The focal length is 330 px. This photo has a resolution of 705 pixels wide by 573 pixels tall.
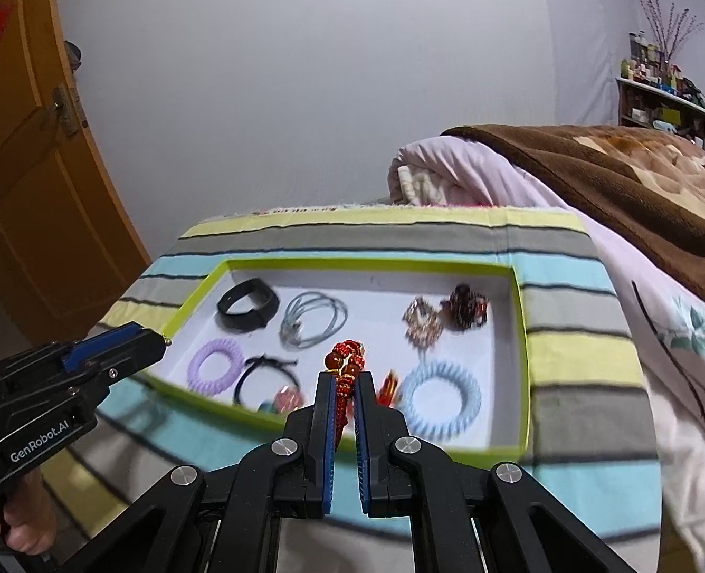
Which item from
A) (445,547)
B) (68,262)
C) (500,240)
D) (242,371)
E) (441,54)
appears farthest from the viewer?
(441,54)

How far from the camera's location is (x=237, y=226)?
0.46 m

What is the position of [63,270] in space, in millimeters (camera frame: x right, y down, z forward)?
(-1105, -79, 877)

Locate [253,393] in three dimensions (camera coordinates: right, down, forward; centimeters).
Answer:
(-7.2, 7.8, 22.1)

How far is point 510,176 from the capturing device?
46.1 centimetres

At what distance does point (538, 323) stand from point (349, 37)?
123.5 centimetres

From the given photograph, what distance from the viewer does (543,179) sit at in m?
0.47

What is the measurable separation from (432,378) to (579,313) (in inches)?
5.39

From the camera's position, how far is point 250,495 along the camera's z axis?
58 millimetres

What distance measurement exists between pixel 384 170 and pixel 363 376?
1.33 meters

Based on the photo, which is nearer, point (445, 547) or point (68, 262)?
point (445, 547)

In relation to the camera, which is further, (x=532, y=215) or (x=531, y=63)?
(x=531, y=63)

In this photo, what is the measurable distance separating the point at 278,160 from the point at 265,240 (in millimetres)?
929

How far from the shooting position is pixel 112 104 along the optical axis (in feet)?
2.81

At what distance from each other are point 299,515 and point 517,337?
18.0 centimetres

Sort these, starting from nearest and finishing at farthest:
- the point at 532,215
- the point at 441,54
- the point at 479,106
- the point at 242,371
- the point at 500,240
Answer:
the point at 242,371 < the point at 500,240 < the point at 532,215 < the point at 441,54 < the point at 479,106

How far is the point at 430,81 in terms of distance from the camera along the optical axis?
113.0 cm

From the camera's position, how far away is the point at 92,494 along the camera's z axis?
15.7 cm

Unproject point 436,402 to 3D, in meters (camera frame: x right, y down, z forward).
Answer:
(0.054, 0.073, 0.193)

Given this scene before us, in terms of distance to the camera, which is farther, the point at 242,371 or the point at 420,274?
the point at 420,274

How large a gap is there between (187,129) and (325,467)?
1.31 m

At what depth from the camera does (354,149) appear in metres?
1.25

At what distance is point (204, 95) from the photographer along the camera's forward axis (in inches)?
38.21
